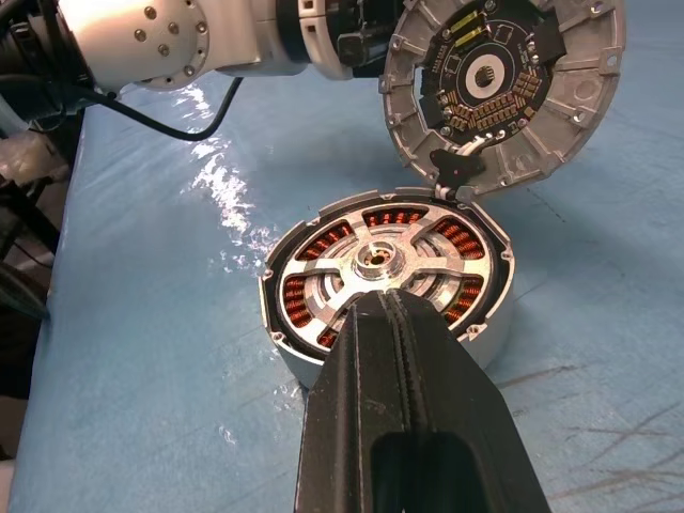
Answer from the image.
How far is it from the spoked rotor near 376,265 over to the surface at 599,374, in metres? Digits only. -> 0.08
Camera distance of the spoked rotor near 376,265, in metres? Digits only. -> 0.16
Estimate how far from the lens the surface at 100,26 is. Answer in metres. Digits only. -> 0.21
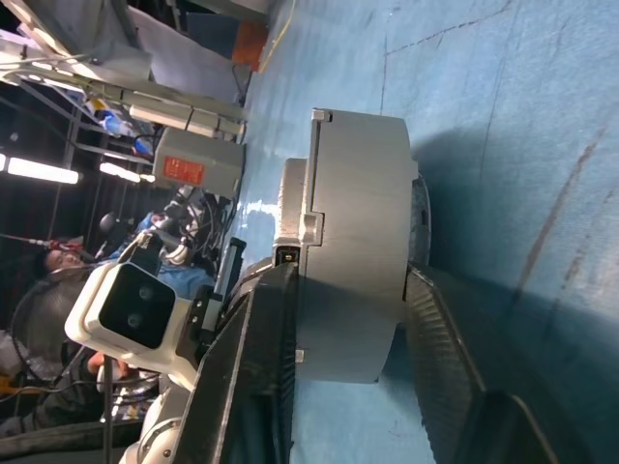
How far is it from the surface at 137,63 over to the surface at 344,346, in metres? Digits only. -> 0.86
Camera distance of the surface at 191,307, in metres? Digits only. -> 0.22
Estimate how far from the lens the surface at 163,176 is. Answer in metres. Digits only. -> 0.69
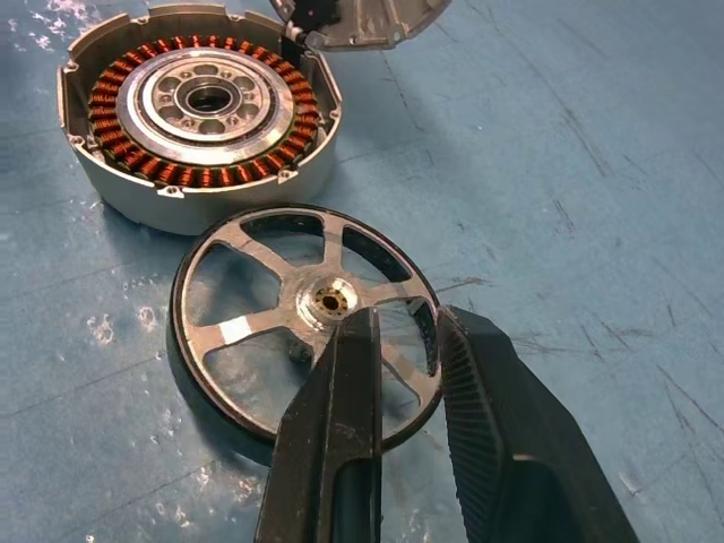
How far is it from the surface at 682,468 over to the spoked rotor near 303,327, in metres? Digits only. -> 0.14
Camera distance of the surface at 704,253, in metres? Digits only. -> 0.21
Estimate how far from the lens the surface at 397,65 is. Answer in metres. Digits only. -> 0.23
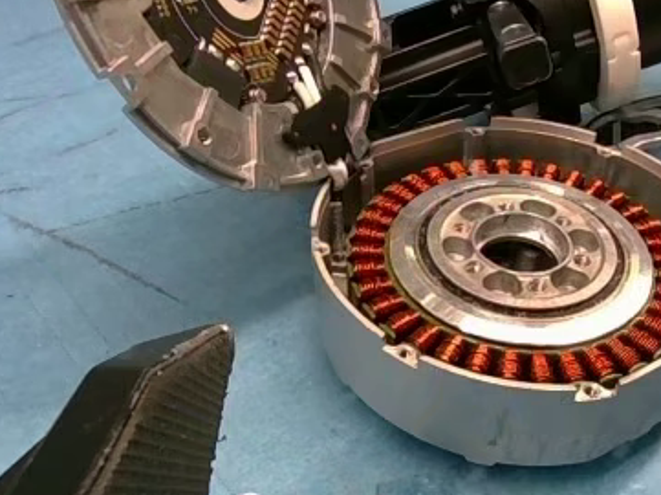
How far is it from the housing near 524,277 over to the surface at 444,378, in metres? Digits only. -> 0.04
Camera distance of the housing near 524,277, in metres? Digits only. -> 0.15
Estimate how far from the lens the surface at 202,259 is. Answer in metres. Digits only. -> 0.20
